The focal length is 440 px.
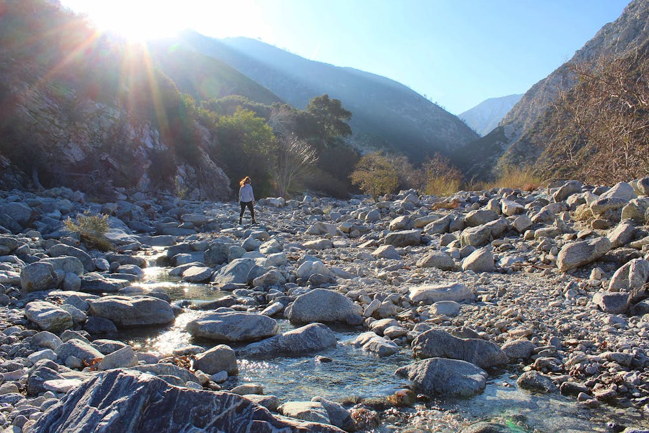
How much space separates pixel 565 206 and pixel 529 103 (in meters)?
60.5

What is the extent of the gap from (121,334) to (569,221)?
7.37 meters

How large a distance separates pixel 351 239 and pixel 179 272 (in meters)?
4.65

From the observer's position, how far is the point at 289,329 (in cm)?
503

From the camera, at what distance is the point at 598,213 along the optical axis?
711cm

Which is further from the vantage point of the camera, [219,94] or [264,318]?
[219,94]

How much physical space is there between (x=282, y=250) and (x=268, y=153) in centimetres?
1642

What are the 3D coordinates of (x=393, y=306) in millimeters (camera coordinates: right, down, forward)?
(855, 1116, 5445)

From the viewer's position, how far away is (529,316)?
489 centimetres

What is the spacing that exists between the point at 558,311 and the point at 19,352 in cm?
532

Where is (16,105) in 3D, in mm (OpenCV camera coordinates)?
(-10608, -3807, 15094)

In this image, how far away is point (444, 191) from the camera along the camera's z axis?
18.3m

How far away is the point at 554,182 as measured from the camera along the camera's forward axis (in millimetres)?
12172

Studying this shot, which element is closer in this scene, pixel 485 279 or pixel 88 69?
pixel 485 279

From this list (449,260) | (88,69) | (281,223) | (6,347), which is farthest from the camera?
(88,69)

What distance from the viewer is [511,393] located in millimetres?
3486

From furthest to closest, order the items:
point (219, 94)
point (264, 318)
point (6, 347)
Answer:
point (219, 94)
point (264, 318)
point (6, 347)

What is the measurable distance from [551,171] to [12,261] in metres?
16.3

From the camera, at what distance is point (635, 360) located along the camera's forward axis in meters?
3.67

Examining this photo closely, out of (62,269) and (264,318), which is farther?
(62,269)

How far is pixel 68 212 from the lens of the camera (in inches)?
449

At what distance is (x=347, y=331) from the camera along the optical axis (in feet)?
16.6

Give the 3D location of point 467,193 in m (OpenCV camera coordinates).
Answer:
(4.55, -0.72, 13.94)
